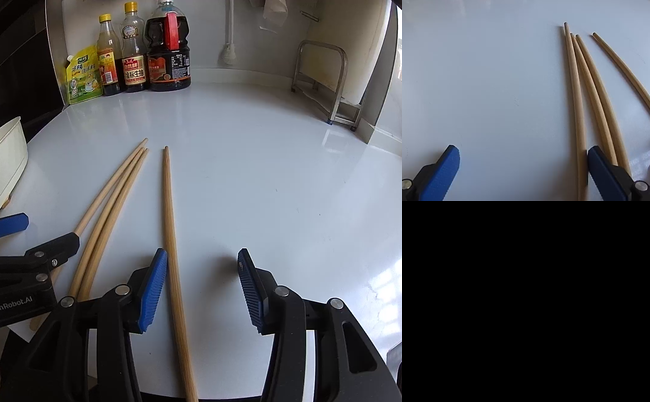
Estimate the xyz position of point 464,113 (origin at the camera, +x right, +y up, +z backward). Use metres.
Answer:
(-0.048, -0.010, -0.137)

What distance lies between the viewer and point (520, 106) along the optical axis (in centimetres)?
14.1

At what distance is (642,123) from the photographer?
13.4 cm

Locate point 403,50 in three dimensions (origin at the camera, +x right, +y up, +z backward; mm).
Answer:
(-149, 61, -181)

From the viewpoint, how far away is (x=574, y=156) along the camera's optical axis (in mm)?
120

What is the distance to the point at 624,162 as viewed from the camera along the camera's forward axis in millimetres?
113

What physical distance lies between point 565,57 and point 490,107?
8.7 cm

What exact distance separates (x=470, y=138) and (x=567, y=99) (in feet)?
0.27

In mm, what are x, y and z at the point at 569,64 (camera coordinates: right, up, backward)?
(41, 34, -163)

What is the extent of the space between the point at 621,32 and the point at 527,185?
0.687 ft

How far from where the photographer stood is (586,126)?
133 mm

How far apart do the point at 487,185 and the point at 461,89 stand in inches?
3.24

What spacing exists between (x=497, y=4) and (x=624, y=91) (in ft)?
0.65

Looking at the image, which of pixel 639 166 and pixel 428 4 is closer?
pixel 639 166

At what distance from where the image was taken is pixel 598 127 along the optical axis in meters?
0.13

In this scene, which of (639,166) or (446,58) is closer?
(639,166)

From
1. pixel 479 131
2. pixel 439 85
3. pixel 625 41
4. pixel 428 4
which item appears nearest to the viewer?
pixel 479 131

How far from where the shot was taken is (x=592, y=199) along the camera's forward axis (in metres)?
0.10

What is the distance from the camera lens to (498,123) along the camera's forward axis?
13.3 centimetres

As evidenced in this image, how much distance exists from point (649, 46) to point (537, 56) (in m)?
0.15

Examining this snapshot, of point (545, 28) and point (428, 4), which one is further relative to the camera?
point (428, 4)

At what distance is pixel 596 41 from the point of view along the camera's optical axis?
188mm

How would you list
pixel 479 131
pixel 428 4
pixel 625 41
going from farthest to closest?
pixel 428 4 > pixel 625 41 > pixel 479 131
